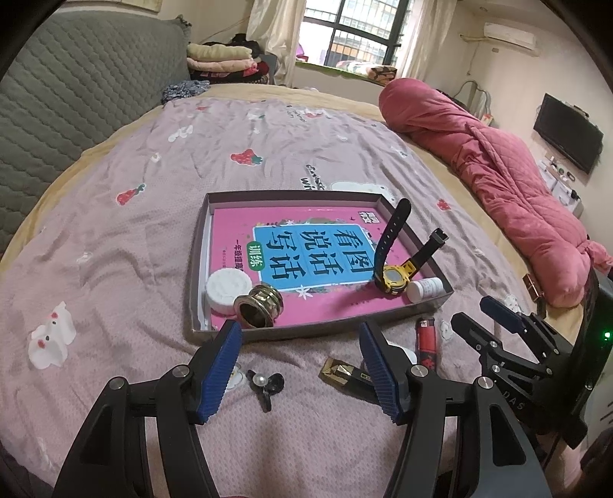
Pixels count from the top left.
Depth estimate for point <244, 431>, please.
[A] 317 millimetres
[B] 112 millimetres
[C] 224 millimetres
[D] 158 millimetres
[D] 158 millimetres
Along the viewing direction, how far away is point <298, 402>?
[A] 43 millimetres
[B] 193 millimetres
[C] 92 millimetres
[B] 193 millimetres
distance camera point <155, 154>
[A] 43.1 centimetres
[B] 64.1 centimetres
[A] 43.1 centimetres
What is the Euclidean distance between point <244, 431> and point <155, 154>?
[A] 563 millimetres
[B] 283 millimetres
[A] 563 millimetres
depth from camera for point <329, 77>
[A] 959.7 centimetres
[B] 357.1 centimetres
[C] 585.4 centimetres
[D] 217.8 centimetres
[D] 217.8 centimetres
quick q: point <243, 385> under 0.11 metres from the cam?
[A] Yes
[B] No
[B] No
